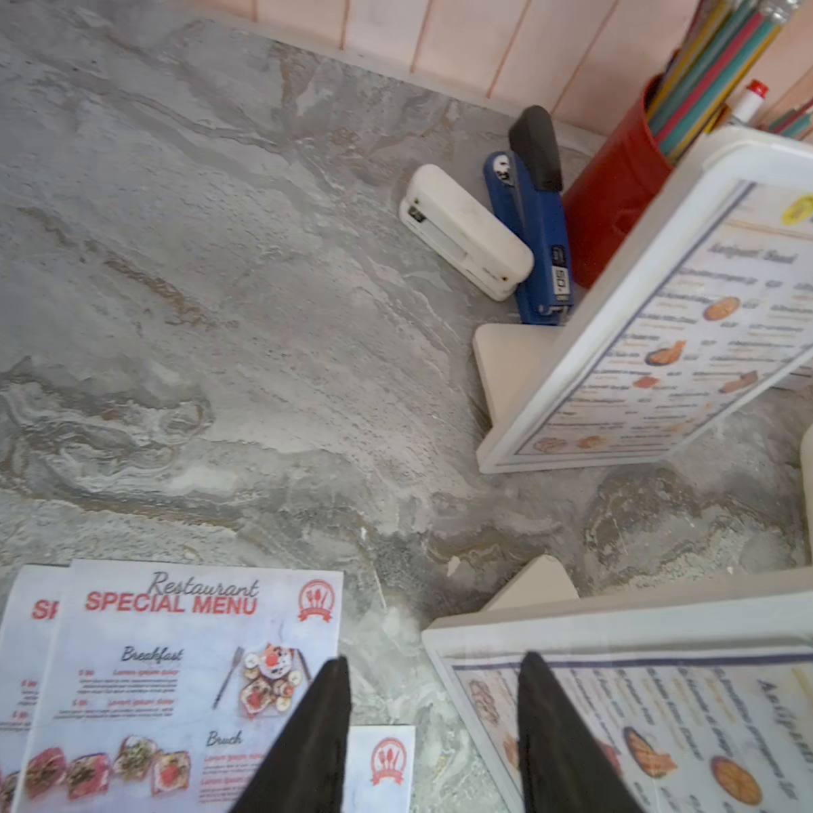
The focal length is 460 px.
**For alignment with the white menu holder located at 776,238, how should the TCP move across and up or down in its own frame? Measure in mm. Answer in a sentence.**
To center the white menu holder located at 776,238 on the tool axis, the gripper moves 131 millimetres to the right and 66 millimetres up.

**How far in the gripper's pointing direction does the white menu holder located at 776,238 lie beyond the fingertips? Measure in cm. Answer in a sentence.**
The approach-axis offset between the TCP and the white menu holder located at 776,238 is 12.1 centimetres.

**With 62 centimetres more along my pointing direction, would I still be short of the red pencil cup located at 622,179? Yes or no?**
No.

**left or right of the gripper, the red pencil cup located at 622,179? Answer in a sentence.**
Horizontally, the red pencil cup located at 622,179 is offset from the gripper to the right.

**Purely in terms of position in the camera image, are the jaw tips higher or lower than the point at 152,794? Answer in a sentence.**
The jaw tips are higher in the camera image.

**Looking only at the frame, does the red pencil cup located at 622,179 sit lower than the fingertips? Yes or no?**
No.

